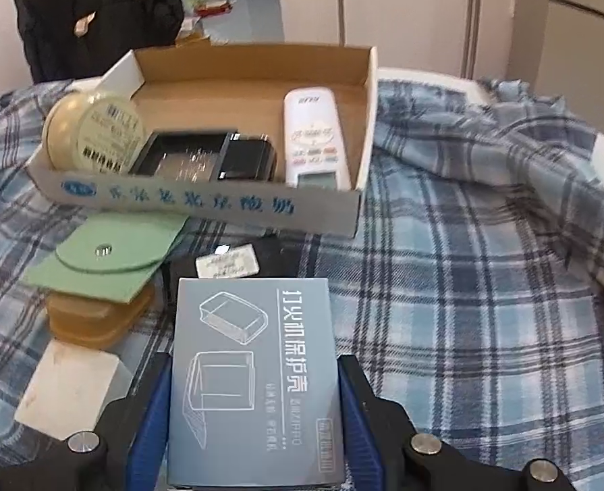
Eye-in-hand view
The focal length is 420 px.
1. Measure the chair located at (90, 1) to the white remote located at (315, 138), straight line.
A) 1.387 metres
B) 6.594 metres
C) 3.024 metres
A
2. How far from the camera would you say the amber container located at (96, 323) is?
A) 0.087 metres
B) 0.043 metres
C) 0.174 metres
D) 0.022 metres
C
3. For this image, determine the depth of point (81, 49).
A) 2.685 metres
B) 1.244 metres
B
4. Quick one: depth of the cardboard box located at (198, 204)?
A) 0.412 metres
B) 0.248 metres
B
